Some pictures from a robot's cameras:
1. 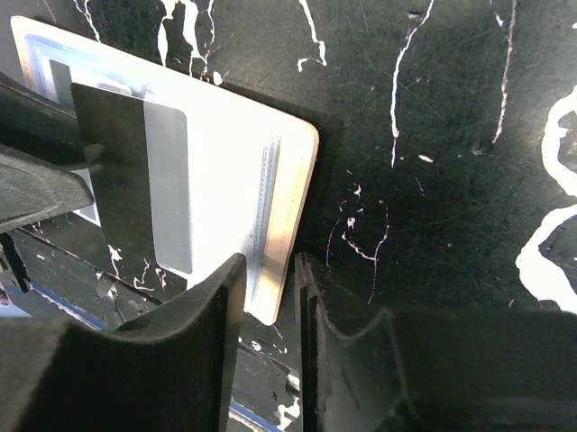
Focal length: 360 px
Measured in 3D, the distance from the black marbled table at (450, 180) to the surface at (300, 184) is 50 mm.
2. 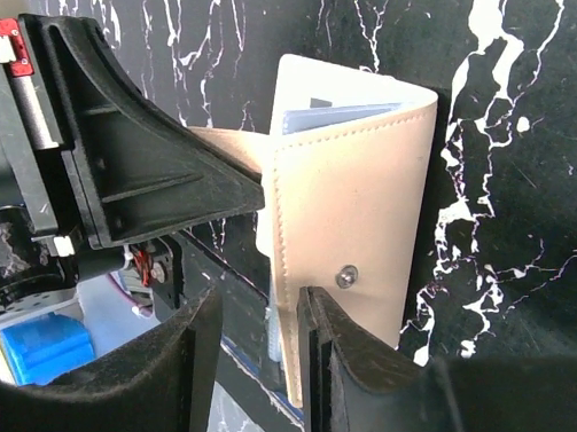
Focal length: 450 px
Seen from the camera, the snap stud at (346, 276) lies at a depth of 163 mm.
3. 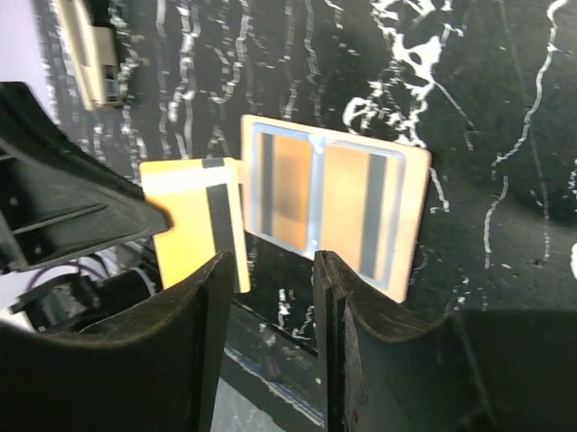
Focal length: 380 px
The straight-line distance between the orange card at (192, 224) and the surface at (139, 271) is 328 mm.
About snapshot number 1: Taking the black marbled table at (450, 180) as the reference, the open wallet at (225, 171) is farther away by 32 mm.
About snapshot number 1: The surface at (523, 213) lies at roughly 104 mm from the camera.
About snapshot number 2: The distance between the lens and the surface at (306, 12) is 204 mm.
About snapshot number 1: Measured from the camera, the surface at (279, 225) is 141 mm away.
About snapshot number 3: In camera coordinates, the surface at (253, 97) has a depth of 304 mm.
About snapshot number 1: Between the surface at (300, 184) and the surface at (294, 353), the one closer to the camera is the surface at (300, 184).
